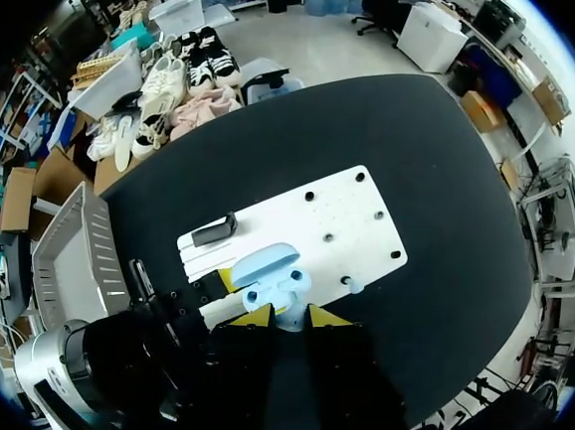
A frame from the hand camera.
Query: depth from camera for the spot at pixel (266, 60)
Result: Around 53.0 inches.
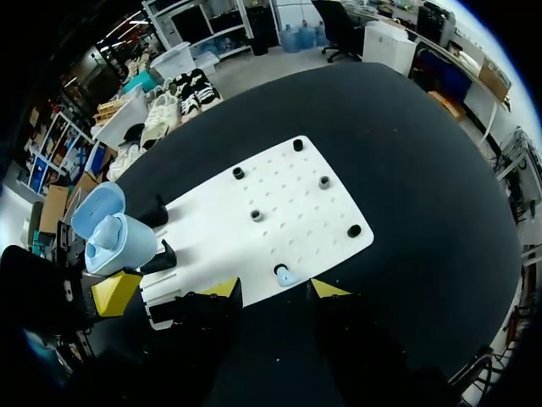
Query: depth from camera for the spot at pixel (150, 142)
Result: Around 21.1 inches.
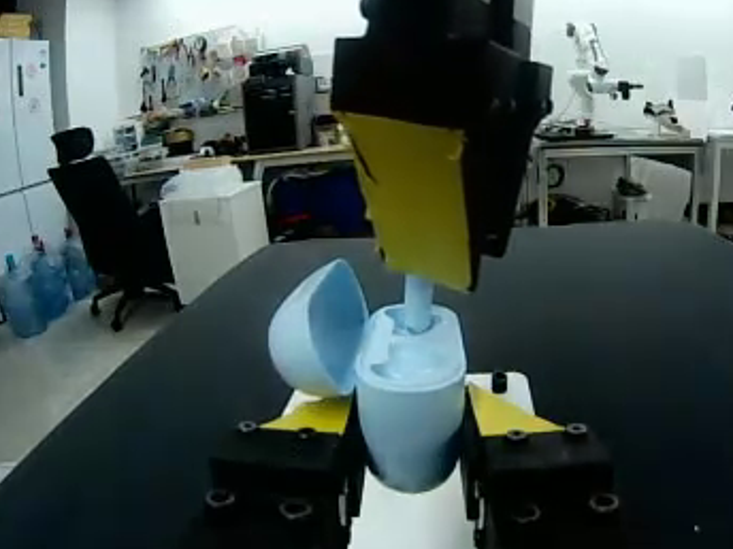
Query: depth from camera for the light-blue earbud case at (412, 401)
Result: Around 3.7 inches.
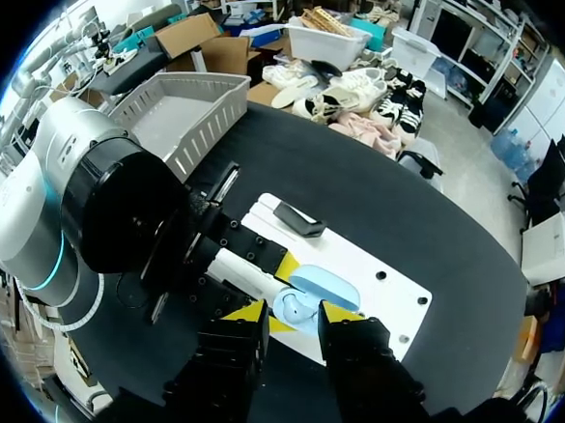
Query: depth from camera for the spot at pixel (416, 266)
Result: Around 9.9 inches.
